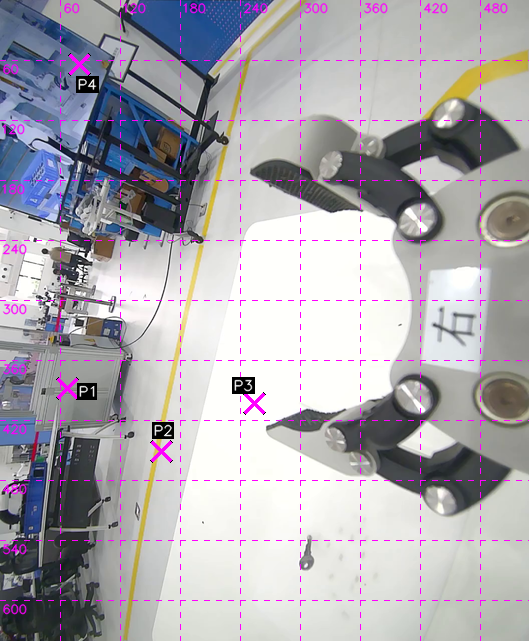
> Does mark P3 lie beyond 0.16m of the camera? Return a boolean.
True
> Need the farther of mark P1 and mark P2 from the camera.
mark P1
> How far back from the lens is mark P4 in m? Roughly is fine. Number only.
1.5
